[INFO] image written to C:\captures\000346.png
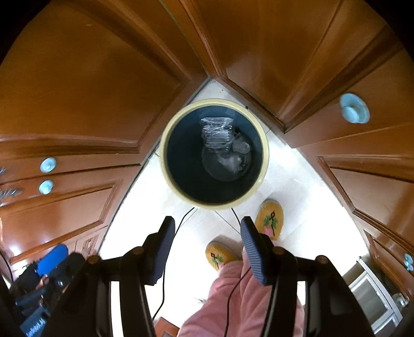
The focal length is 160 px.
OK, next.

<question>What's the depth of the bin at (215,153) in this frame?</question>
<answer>Somewhere near 55.2 cm.</answer>
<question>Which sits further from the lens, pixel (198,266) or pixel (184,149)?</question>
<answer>That would be pixel (198,266).</answer>
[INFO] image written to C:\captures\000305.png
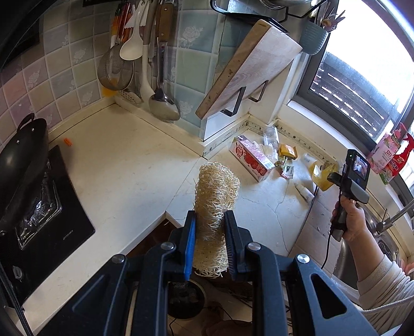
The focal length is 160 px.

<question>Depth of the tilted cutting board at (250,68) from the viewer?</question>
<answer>The tilted cutting board at (250,68) sits about 23.3 cm away.</answer>
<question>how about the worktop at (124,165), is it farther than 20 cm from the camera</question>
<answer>yes</answer>
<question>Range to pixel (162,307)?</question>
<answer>It's about 4.0 cm away.</answer>
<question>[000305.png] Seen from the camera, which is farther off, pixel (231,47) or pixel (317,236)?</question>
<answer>That would be pixel (317,236).</answer>
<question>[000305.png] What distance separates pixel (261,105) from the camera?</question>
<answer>The depth is 53.5 cm.</answer>
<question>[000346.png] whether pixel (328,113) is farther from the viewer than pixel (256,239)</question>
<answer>yes</answer>
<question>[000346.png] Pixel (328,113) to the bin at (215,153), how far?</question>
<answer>They're about 42.5 cm apart.</answer>
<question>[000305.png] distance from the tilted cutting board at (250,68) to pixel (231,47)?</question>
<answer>I get 7.6 cm.</answer>
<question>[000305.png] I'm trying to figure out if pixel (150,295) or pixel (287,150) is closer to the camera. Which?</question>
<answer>Pixel (150,295) is in front.</answer>
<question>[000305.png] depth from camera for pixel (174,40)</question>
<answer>It's about 27.9 cm away.</answer>
